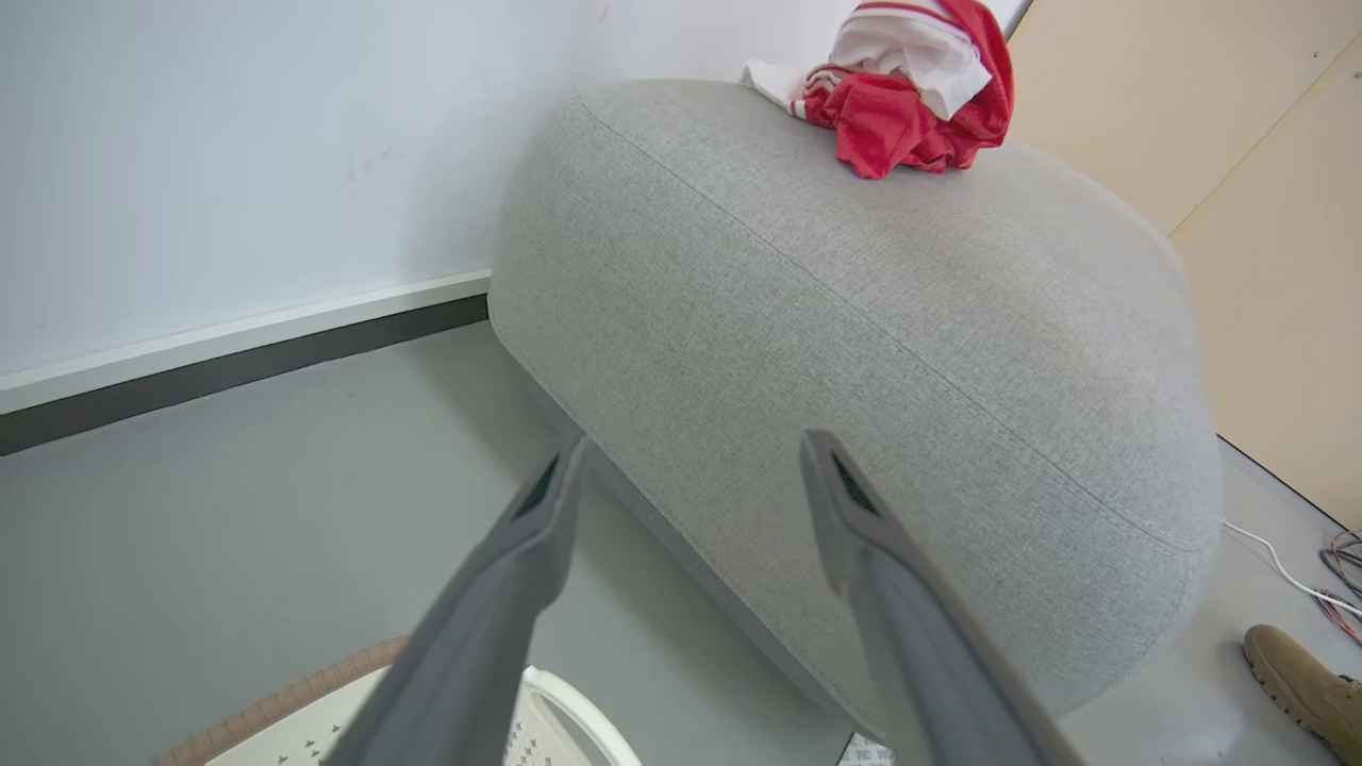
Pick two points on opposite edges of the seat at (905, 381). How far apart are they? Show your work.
Real size ≈ 49.7 cm
Edges: (633, 82), (1150, 650)
Apparent size = sqrt((1150 - 633)^2 + (650 - 82)^2) = 768 px
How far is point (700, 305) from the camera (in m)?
0.332
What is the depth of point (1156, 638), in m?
0.259
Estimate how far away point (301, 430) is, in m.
0.489
